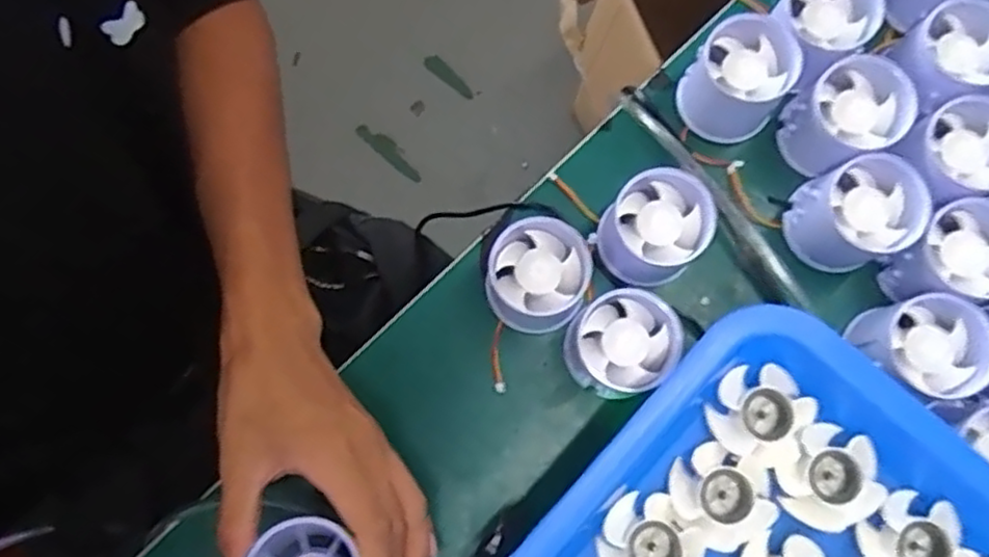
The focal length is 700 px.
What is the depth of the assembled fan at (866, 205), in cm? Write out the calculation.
Edge pixels: (789, 248), (924, 180)
True span ≈ 8.2 cm
Span in the image = √((924 - 789)² + (248 - 180)²) = 151 px
Distance = focal length · true span / span in the image = 700 · 8.2 / 151 = 38.0 cm
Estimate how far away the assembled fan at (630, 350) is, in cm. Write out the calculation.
Edge pixels: (563, 343), (684, 343)
True span ≈ 6.4 cm
Span in the image = 684 - 563 = 121 px
Distance = focal length · true span / span in the image = 700 · 6.4 / 121 = 37.0 cm
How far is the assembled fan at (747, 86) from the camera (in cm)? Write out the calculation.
Edge pixels: (779, 20), (698, 136)
True span ≈ 8.1 cm
Span in the image = √((779 - 698)² + (136 - 20)²) = 141 px
Distance = focal length · true span / span in the image = 700 · 8.1 / 141 = 40.2 cm
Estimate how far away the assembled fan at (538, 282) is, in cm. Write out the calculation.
Edge pixels: (538, 216), (538, 334)
True span ≈ 6.5 cm
Span in the image = 334 - 216 = 118 px
Distance = focal length · true span / span in the image = 700 · 6.5 / 118 = 38.6 cm
